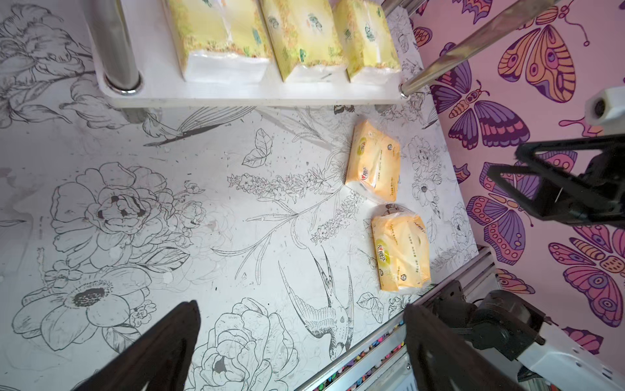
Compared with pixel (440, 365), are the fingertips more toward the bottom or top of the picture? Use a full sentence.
The fingertips are closer to the top edge than pixel (440, 365).

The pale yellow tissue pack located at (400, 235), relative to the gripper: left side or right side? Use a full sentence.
To center on the pale yellow tissue pack located at (400, 235), the arm must translate right.

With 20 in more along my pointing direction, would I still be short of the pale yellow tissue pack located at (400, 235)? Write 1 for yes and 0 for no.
0

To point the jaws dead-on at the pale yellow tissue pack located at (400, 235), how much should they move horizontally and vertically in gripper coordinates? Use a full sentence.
In gripper coordinates, pointing the fingers straight at the pale yellow tissue pack located at (400, 235) calls for a shift of 6.8 in to the right and 6.0 in down.

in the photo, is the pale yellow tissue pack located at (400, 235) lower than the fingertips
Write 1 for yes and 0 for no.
0.

